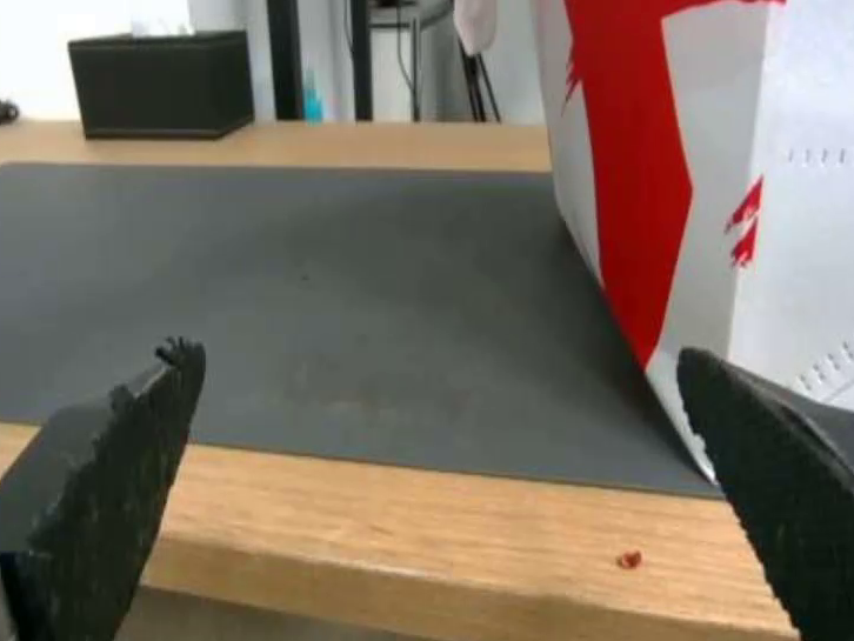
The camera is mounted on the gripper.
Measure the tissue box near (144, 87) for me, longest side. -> I'd put the tissue box near (144, 87) at 0.234 meters.
